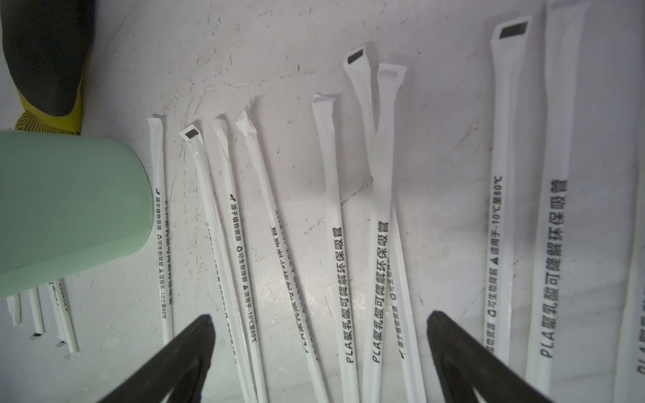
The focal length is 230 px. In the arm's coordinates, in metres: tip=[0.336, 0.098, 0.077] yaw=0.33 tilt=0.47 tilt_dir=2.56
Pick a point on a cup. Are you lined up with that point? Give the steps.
Cup: at (70, 210)
Spot straight below the gripper: (345, 270)
Error right in the picture ≈ -0.174 m
Error up in the picture ≈ 0.035 m
Picture right, in the arm's axes = (cos(yaw), sin(yaw)) = (cos(0.33), sin(0.33)) = (0.946, 0.324)
Picture up, in the arm's axes = (-sin(yaw), cos(yaw)) = (-0.324, 0.946)
Move = error right × picture right + error up × picture up = -0.174 × (0.946, 0.324) + 0.035 × (-0.324, 0.946) = (-0.176, -0.023) m
Goal = tip + move = (0.336, 0.098) + (-0.176, -0.023) = (0.160, 0.075) m
Distance to move = √((-0.176)² + (-0.023)²) = 0.177 m
Lined up (within 0.02 m)? 0.177 ≥ 0.02, so no
